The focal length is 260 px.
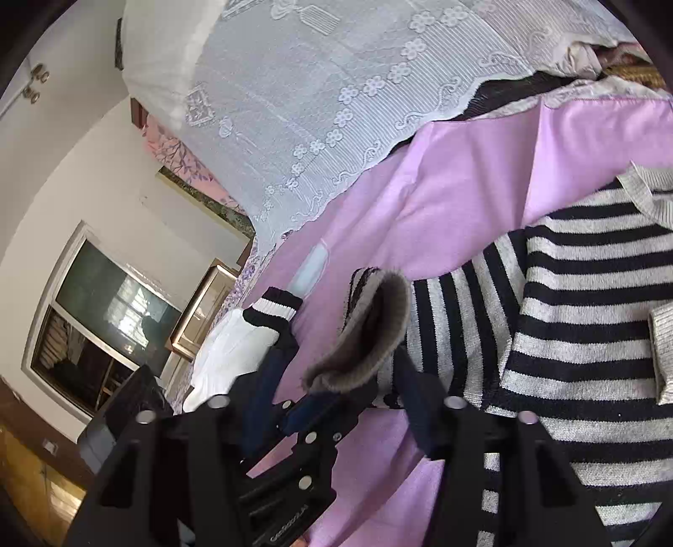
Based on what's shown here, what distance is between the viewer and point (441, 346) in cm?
20.0

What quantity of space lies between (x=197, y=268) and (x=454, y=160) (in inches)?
60.43

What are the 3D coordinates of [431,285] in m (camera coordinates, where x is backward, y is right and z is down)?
(-0.245, 0.092, 0.000)

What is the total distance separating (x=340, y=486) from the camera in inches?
7.19

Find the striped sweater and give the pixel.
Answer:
(589, 337)

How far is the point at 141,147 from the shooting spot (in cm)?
113.6

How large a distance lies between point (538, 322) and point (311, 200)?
0.66m

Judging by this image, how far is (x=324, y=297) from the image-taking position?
1.320 feet

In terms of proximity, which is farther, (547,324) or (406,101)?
(406,101)

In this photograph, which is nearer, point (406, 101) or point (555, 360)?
point (555, 360)

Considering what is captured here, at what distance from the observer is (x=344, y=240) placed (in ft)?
1.48

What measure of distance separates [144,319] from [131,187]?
858 mm

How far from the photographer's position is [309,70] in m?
0.41

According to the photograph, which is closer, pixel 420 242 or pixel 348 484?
pixel 348 484

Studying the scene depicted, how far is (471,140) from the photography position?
1.013ft

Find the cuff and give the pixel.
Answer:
(362, 337)

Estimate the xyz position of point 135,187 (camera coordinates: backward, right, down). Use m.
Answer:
(-1.161, -1.268, -0.614)

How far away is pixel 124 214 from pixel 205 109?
1075mm

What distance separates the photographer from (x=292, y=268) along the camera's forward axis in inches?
22.75
